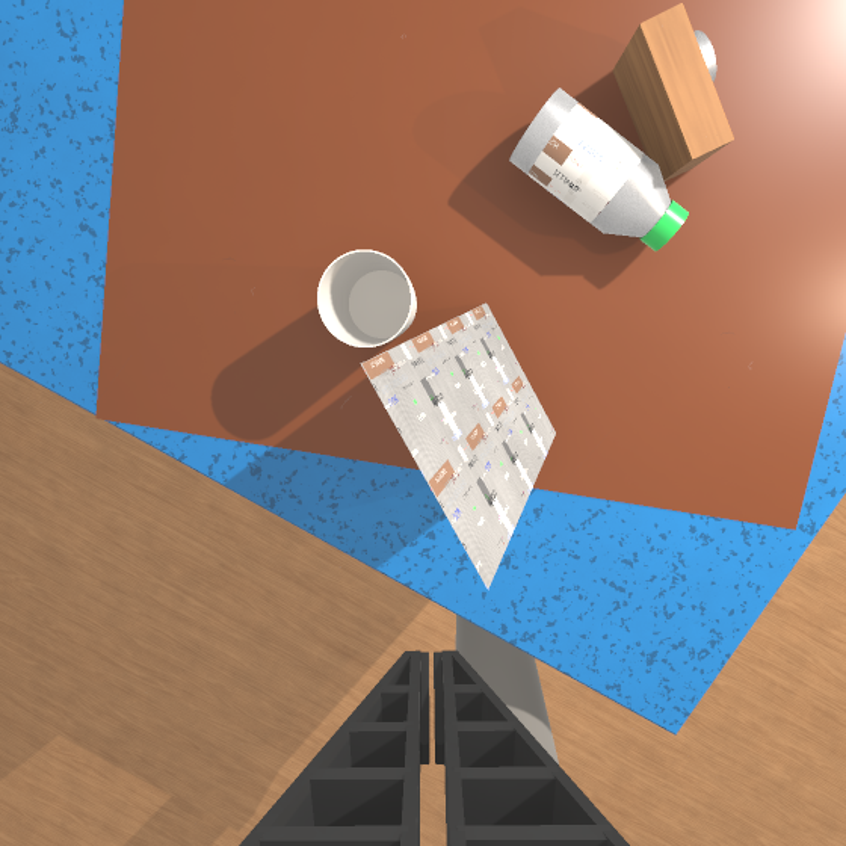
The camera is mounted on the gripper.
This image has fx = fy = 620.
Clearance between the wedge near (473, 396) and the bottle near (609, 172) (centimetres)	8.3
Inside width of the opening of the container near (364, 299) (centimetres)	5.4
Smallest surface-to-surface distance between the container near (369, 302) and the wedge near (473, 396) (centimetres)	0.7
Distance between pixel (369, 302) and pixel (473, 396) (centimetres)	14.0
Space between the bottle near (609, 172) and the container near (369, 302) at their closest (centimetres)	10.0
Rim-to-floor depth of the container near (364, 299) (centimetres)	8.1
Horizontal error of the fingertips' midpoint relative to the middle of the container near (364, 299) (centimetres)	9.5
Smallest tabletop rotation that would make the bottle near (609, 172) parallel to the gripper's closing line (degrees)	37
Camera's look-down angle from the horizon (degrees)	81
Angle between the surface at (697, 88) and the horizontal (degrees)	0
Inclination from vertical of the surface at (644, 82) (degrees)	0
